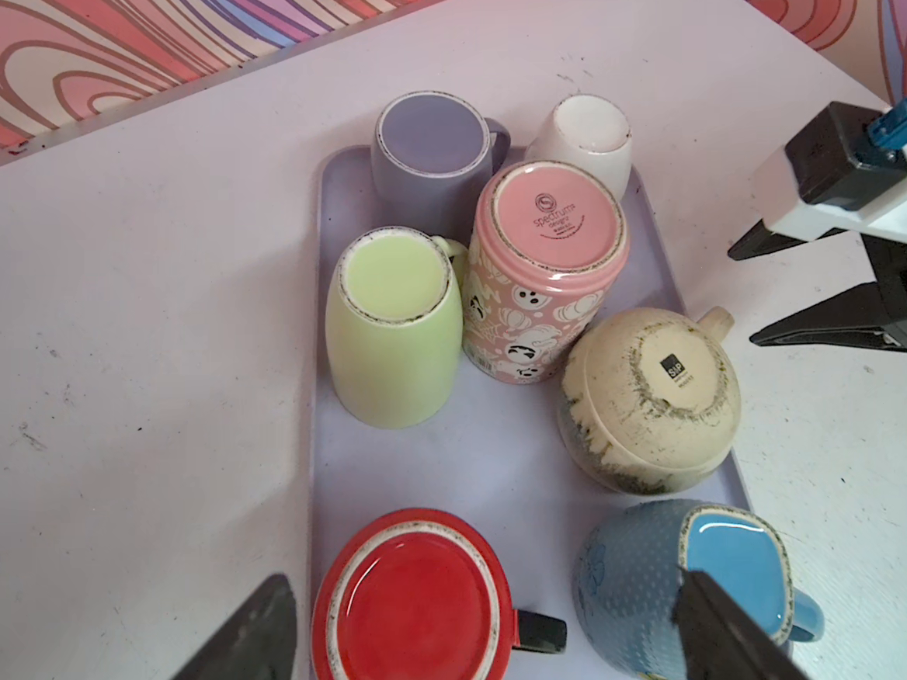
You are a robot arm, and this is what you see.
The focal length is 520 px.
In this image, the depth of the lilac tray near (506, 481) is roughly 326 millimeters.
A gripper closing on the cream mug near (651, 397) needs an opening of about 98 millimeters.
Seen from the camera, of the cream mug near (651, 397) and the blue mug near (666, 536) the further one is the cream mug.
